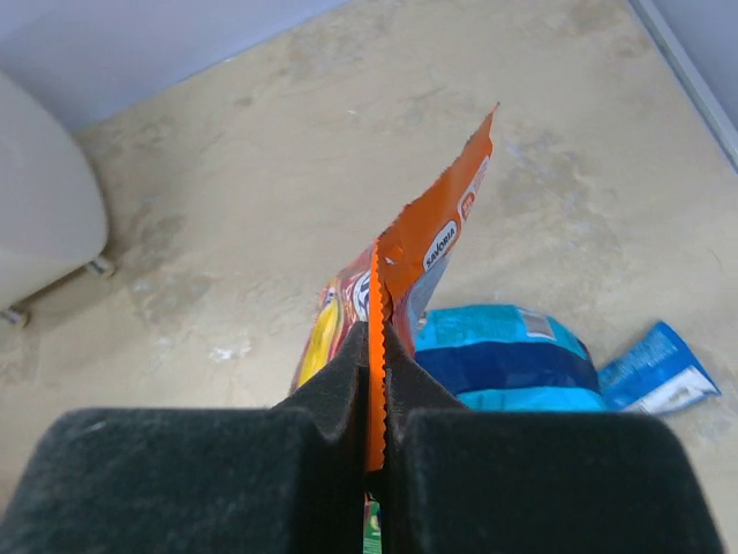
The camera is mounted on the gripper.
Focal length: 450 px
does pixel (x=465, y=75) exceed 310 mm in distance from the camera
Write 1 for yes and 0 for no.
1
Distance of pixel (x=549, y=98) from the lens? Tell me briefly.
In this image, the depth of pixel (x=549, y=98) is roughly 435 mm.
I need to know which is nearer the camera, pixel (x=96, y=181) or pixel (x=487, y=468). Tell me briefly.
Comparing how far pixel (x=96, y=181) and pixel (x=487, y=468) are from the camera, the nearer is pixel (x=487, y=468).
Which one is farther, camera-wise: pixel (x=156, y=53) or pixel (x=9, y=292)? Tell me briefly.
Between pixel (x=156, y=53) and pixel (x=9, y=292), the greater distance from the camera belongs to pixel (x=156, y=53).
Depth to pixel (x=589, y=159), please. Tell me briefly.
The camera sees pixel (x=589, y=159) at a depth of 411 mm.
